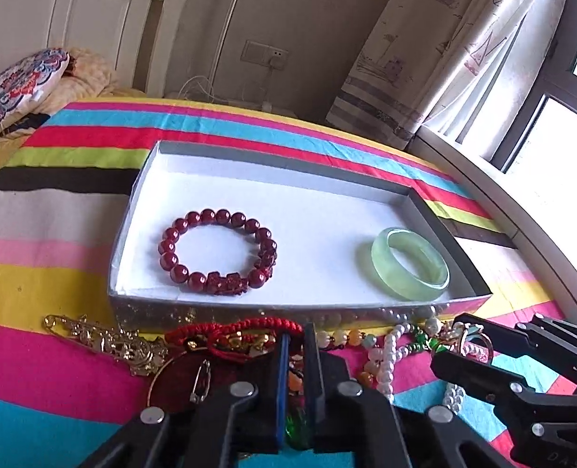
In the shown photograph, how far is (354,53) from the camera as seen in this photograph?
1003 millimetres

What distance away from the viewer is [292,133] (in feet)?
1.437

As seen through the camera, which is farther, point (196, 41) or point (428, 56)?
point (196, 41)

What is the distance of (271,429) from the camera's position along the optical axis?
62mm

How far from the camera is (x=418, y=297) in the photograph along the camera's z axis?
0.702 ft

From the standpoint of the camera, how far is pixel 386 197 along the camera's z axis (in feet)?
1.091

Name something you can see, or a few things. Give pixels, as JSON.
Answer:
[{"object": "red braided cord bracelet", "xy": [250, 329]}]

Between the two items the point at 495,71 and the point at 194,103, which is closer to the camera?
the point at 194,103

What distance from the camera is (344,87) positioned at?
2.910 ft

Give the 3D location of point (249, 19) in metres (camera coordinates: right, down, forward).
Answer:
(-0.146, -0.791, 0.840)

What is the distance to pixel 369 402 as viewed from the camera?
67mm

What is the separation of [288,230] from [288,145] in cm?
20.0

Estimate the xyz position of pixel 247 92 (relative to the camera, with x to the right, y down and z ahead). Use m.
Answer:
(-0.163, -0.557, 1.039)

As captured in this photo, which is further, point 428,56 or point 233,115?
point 428,56

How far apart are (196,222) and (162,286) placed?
0.059 meters

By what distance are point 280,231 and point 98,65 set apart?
3.195 feet

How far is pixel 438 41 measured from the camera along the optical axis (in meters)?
0.643

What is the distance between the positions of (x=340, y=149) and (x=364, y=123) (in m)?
0.496
